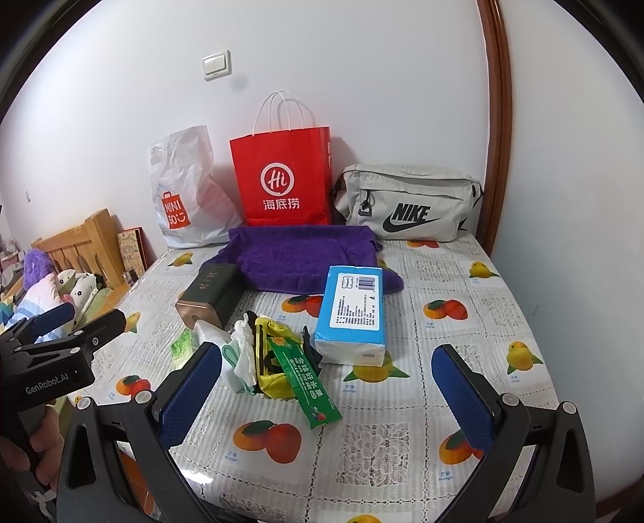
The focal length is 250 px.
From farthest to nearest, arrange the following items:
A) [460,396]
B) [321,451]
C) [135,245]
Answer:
[135,245], [321,451], [460,396]

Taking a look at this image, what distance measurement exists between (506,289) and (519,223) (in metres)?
0.248

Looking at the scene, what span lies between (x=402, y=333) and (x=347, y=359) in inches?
4.14

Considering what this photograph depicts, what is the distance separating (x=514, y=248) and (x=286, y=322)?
645 millimetres

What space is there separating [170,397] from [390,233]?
0.585 m

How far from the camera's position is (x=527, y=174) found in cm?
45.0

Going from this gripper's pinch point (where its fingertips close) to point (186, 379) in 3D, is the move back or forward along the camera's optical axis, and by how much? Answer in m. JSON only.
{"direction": "back", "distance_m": 0.053}

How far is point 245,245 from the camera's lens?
60.6 centimetres

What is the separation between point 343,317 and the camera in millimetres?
327

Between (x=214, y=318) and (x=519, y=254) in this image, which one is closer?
(x=214, y=318)

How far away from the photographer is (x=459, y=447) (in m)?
0.207

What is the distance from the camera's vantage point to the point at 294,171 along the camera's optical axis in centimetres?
55.2

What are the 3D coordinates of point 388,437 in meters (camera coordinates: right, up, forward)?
(0.071, -0.190, 0.236)

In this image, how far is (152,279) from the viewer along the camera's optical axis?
0.528 metres

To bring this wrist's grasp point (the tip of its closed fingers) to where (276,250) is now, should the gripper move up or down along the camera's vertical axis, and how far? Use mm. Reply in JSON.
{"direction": "up", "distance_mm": 94}

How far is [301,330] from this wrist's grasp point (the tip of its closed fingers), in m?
0.270

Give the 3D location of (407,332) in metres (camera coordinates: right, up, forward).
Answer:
(0.127, -0.093, 0.370)

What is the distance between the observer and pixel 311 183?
1.859 ft

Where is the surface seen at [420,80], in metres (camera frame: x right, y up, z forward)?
(0.253, 0.526, 0.487)

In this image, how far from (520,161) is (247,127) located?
0.778 metres

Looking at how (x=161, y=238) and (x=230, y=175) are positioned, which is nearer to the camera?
(x=230, y=175)

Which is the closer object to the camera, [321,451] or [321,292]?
[321,451]

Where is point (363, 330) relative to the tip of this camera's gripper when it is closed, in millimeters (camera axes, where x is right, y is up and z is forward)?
(45, -36, 179)

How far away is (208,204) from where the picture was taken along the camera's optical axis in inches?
22.07

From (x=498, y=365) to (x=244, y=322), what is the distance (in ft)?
1.230

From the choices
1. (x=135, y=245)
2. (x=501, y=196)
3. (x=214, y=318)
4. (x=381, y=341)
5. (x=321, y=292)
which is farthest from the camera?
(x=135, y=245)

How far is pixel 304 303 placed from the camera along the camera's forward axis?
44.0 centimetres
